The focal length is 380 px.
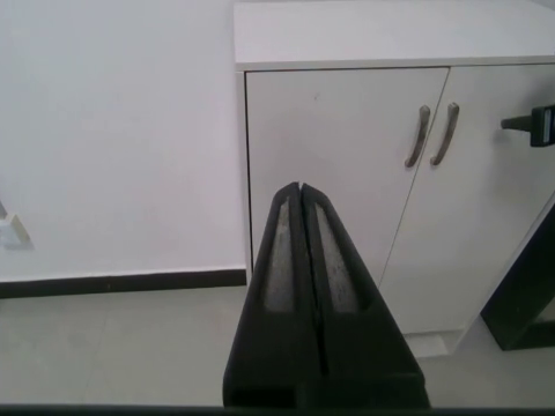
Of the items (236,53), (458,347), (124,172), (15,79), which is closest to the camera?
(236,53)

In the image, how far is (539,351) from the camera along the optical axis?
91.9 cm

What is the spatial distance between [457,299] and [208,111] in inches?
23.03

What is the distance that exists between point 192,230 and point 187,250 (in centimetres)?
6.8

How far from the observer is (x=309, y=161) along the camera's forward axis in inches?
18.12

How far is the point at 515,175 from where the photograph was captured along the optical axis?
1.713 ft

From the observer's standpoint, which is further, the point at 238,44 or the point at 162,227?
the point at 162,227

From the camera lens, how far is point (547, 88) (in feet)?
1.437

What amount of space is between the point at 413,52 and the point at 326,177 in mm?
169

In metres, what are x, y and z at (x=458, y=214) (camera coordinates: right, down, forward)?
(0.267, 0.009, 0.564)

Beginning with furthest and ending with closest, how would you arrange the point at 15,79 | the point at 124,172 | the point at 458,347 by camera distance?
1. the point at 458,347
2. the point at 124,172
3. the point at 15,79

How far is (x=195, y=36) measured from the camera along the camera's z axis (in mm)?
597

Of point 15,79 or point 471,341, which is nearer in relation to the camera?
point 15,79

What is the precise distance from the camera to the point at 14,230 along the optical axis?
79.4 centimetres

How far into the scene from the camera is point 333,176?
0.482 meters

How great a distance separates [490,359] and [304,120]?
816mm

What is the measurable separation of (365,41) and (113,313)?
859 millimetres

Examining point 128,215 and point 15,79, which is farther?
point 128,215

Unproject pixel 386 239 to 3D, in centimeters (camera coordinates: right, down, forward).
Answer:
(16.8, 4.9, 58.6)

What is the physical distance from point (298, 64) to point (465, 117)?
0.217m

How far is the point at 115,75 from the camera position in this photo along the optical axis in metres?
0.623

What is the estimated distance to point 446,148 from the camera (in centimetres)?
47.0

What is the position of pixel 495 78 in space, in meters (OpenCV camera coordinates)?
(0.240, -0.143, 0.421)
